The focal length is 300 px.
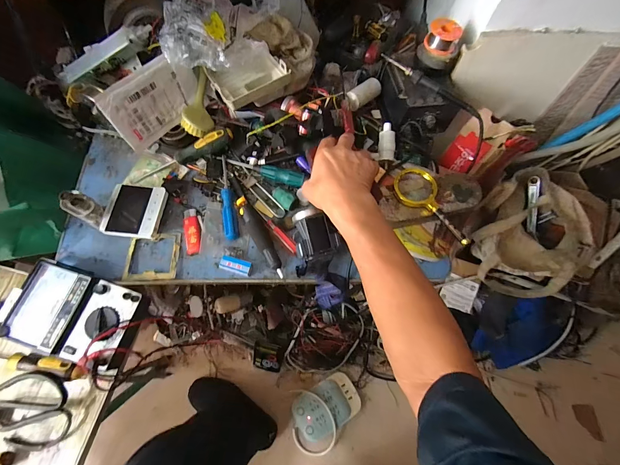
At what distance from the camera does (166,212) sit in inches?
20.83

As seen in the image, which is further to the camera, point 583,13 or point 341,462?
point 341,462

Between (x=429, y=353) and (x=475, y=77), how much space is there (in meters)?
0.53

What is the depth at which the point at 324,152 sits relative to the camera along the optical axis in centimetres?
43.2

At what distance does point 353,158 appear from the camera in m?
0.43

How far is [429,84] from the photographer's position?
549mm

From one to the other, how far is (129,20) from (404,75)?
0.50 metres

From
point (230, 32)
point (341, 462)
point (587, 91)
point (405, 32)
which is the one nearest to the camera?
point (230, 32)

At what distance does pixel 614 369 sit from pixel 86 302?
1.47m

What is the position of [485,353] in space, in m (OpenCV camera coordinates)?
(0.524, 0.360, 0.917)

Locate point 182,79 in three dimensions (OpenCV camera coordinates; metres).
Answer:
(-0.219, -0.262, 0.514)

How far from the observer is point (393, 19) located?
2.119 ft

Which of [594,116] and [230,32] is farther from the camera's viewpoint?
[594,116]

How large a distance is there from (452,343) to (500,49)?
535mm

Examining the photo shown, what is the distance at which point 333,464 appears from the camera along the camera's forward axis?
2.720 feet

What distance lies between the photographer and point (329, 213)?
15.70 inches

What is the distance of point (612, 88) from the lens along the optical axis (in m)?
0.58

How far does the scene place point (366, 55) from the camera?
1.937 feet

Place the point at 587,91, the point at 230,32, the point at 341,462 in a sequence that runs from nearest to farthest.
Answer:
the point at 230,32, the point at 587,91, the point at 341,462

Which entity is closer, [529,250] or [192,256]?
[192,256]

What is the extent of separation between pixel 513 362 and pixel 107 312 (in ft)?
3.33

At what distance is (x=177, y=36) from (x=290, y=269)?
0.40 meters

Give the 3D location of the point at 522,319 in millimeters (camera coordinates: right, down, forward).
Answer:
(577, 236, 837)
